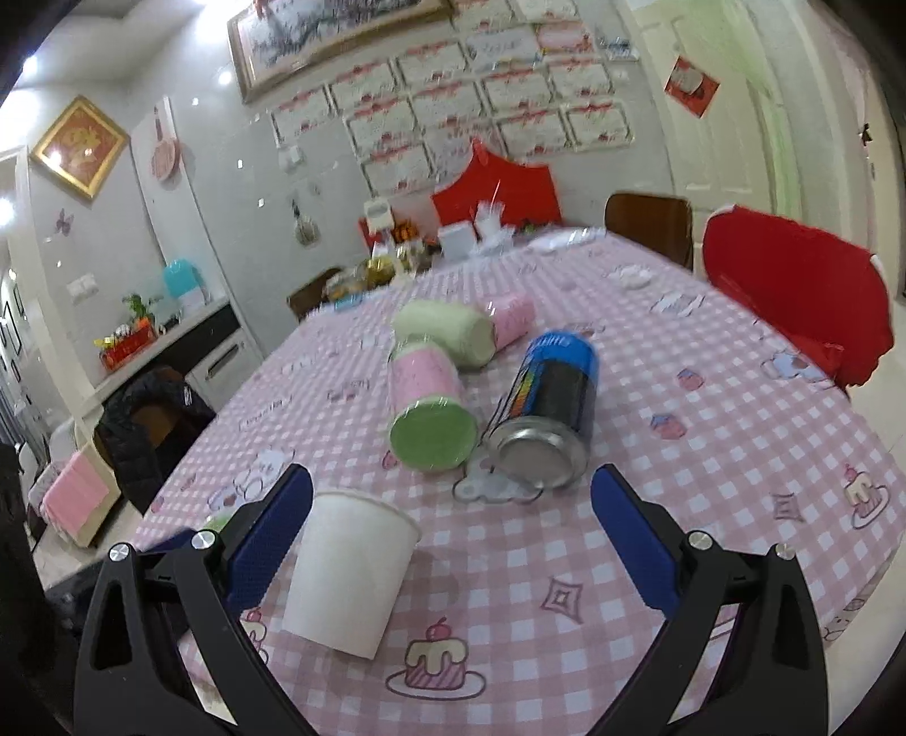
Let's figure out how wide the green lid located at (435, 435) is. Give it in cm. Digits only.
6.4
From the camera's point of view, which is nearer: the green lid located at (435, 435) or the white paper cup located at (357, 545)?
white paper cup
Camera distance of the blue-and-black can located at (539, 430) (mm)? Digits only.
192
